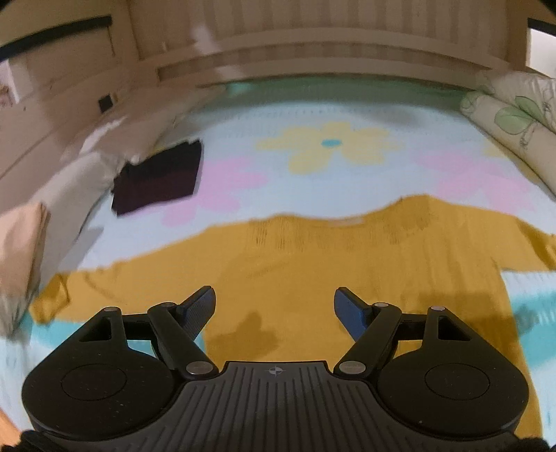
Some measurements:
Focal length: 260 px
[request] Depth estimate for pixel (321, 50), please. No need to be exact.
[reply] 86cm
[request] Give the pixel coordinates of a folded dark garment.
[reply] (160, 178)
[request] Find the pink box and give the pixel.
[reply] not in this picture
